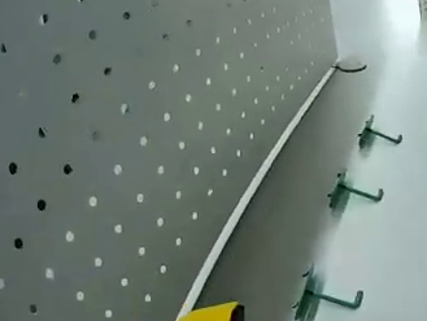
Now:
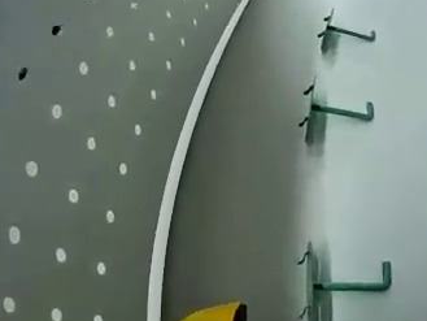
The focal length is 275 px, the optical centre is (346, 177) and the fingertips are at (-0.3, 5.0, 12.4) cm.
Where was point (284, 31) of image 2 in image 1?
[336, 127]
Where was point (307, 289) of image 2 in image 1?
[302, 292]
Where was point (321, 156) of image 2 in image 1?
[339, 220]
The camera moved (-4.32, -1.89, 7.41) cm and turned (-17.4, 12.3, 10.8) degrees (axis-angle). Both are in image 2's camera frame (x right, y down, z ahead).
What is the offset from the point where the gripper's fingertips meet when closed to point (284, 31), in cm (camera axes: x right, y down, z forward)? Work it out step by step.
Same point in image 1: (336, 127)
Lens distortion: too large to triangulate
Estimated depth: about 22.2 cm
Right of the camera: about -5.6 cm
Down from the camera: about -13.3 cm
From the fingertips = (right, down, depth) - fingertips = (-5.6, -13.3, 22.2) - (-0.3, 5.0, 12.4) = (-5.3, -18.3, 9.8) cm
Is that point where the fingertips would close? no
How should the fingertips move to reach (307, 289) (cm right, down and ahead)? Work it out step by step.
Same point in image 1: (302, 292)
Lens distortion: too large to triangulate
Estimated depth: about 12.8 cm
Right of the camera: about -2.0 cm
Down from the camera: about 5.6 cm
From the fingertips = (right, down, depth) - fingertips = (-2.0, 5.6, 12.8) - (-0.3, 5.0, 12.4) = (-1.7, 0.6, 0.4) cm
Is that point where the fingertips would close? yes
